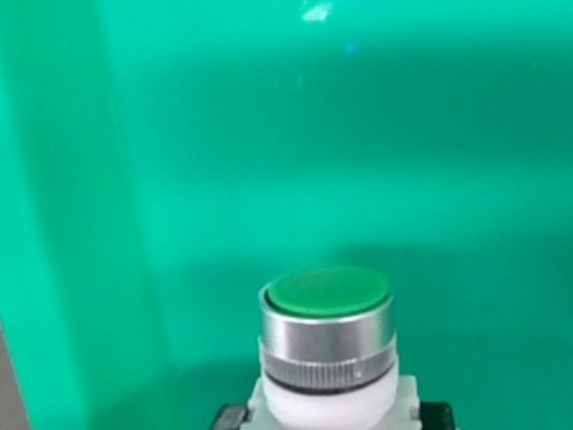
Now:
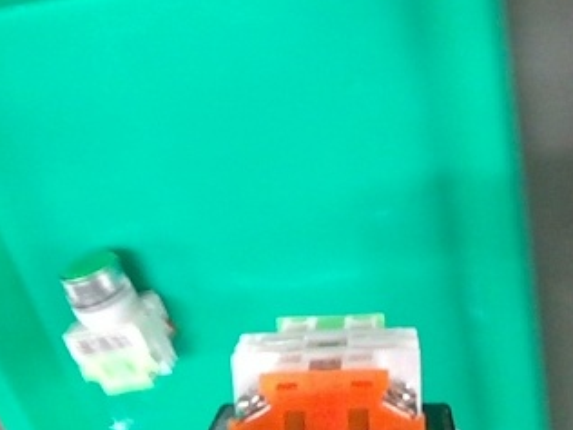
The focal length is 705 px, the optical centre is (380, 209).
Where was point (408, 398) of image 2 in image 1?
moved
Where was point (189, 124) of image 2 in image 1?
[569, 25]
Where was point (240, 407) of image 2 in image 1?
moved
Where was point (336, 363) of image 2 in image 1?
moved
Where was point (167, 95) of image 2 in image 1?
out of view
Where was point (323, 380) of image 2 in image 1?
moved
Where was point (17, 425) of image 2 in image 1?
out of view
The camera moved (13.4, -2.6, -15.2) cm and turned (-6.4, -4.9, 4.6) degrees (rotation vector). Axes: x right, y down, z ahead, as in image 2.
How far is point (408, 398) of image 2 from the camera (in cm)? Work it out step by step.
In image 1: it moved, so can't triangulate
Depth ≈ 13.4 cm
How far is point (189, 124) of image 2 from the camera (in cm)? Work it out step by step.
In image 1: (569, 25)
Lens distortion: small
Without the rotation = (569, 25) rotated by (6.4, 4.9, -4.6) degrees = (624, -87)
Disparity in x = 624 − 189 = 435 px
Pixels from centre = 624 − 380 = 244 px
Depth = (focal length × move right − pixels from centre × move ahead) ÷ disparity = (705 × 13.4 − 244 × (-15.2)) ÷ 435 = (9447 − (-3708.8)) ÷ 435 = 13155.8 ÷ 435 = 30.2 cm
